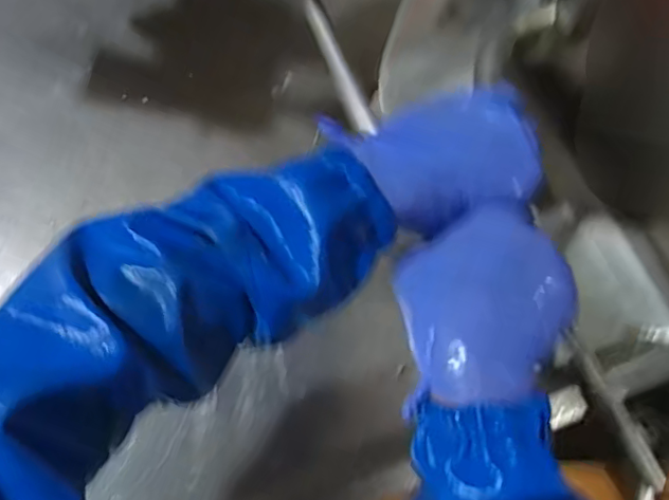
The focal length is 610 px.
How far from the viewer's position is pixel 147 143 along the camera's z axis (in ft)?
2.097

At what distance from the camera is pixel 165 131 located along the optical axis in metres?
0.646

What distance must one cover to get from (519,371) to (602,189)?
48.0 centimetres

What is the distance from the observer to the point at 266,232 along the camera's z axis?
0.964ft

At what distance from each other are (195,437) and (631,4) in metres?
0.585

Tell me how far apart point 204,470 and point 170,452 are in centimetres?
3.5

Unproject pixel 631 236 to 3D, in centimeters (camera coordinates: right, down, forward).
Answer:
(29.7, -1.2, 70.0)

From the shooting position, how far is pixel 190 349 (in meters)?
0.274

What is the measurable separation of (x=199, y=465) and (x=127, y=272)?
34.3 cm

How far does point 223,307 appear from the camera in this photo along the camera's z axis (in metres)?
0.283

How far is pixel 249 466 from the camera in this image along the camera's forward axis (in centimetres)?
56.0

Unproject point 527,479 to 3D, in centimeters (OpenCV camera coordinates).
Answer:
(8.0, 9.9, 27.8)

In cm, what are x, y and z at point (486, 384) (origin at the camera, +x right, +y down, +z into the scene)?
(6.6, 6.2, 29.5)

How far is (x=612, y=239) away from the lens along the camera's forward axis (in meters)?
0.700

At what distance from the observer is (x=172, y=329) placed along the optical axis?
0.864 ft

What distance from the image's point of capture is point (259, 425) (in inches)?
22.48

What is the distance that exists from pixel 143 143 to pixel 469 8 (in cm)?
34.9

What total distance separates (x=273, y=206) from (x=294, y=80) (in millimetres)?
442
